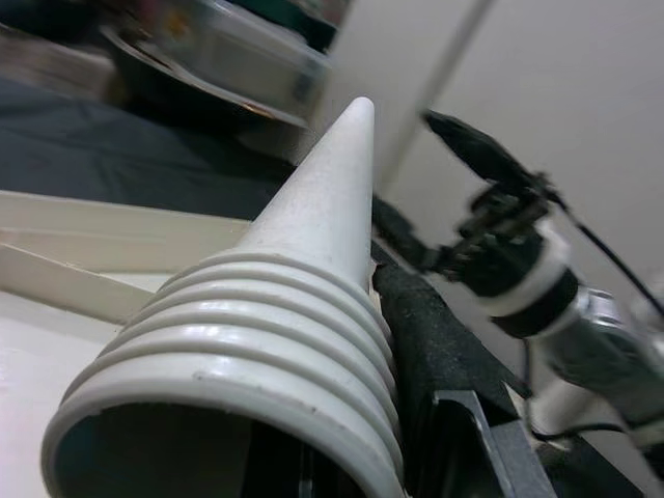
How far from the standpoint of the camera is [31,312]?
0.278 metres

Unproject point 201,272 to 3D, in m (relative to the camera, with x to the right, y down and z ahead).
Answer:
(-0.021, 0.004, 0.066)

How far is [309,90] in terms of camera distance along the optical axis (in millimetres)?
889

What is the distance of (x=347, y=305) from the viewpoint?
0.064 m

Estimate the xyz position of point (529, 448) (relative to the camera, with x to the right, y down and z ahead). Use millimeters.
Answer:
(26, 27, 55)

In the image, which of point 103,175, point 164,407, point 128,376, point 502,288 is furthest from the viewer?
point 103,175

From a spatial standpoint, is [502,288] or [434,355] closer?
[434,355]

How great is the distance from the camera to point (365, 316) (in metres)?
0.065

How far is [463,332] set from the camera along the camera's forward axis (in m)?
0.069

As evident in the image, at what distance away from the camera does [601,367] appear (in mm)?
277

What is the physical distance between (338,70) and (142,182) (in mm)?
487

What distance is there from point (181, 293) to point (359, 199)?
0.056 m

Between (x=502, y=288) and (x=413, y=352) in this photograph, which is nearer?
(x=413, y=352)

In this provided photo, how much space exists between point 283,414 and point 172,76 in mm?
818

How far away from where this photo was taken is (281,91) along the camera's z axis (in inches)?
35.48

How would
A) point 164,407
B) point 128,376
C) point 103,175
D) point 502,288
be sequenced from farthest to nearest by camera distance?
point 103,175 → point 502,288 → point 164,407 → point 128,376

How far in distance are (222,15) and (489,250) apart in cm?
71.6

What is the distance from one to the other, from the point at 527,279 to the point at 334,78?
0.716m

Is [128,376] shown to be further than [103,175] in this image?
No

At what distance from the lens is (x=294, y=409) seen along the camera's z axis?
51 millimetres

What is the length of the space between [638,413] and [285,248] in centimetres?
33.5

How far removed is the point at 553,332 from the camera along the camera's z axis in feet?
0.878

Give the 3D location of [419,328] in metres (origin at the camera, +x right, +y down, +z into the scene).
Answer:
(0.014, 0.013, 0.069)
